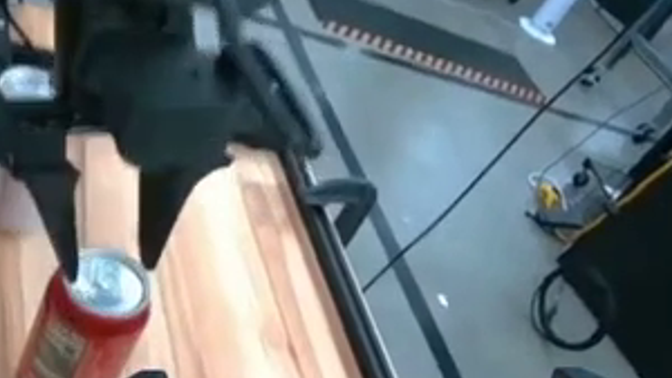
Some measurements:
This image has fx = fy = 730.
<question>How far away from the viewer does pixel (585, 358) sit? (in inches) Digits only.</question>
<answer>95.9</answer>
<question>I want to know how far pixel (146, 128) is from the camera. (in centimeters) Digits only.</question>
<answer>30.0</answer>
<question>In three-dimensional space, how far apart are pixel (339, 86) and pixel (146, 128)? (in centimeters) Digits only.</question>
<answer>275.7</answer>
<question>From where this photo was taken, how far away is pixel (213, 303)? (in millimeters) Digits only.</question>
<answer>633</answer>
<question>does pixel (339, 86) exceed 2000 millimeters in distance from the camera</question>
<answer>Yes.</answer>
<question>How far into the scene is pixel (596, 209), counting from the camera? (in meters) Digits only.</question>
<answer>3.188</answer>
